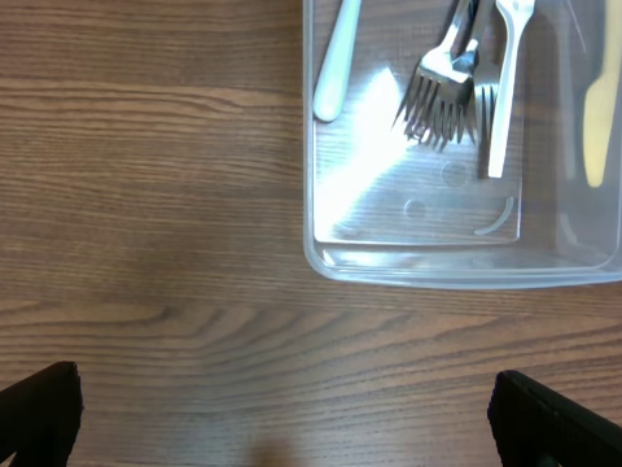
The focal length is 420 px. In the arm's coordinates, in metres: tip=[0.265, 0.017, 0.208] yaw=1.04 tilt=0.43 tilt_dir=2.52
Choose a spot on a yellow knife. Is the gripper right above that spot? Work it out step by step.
Yellow knife: pixel (601, 95)
Spot straight below the gripper: (274, 274)
Gap right in the picture ≈ 0.245 m
Gap up in the picture ≈ 0.137 m
Picture right, in the arm's axes = (cos(yaw), sin(yaw)) = (cos(1.04), sin(1.04)) = (0.506, 0.862)
Picture up, in the arm's axes = (-sin(yaw), cos(yaw)) = (-0.862, 0.506)
Move = gap right × picture right + gap up × picture up = 0.245 × (0.506, 0.862) + 0.137 × (-0.862, 0.506) = (0.006, 0.281) m
Target = tip + move = (0.265, 0.017) + (0.006, 0.281) = (0.271, 0.298) m
Length of the move = √(0.006² + 0.281²) = 0.281 m
Lined up (within 0.02 m)? 0.281 ≥ 0.02, so no
